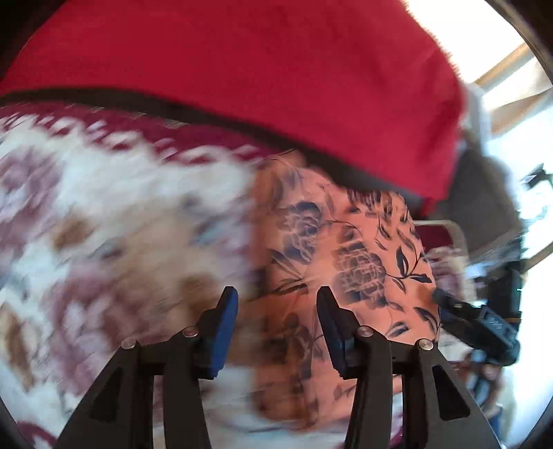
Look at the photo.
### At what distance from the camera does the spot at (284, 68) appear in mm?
269 mm

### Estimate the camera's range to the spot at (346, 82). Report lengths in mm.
306 mm

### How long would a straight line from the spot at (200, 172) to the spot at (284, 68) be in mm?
245 mm

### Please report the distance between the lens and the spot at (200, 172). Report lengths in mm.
195 mm

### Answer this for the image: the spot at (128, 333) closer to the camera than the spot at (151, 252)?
yes

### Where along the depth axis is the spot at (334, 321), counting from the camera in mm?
85 mm

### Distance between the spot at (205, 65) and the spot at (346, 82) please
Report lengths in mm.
254 mm

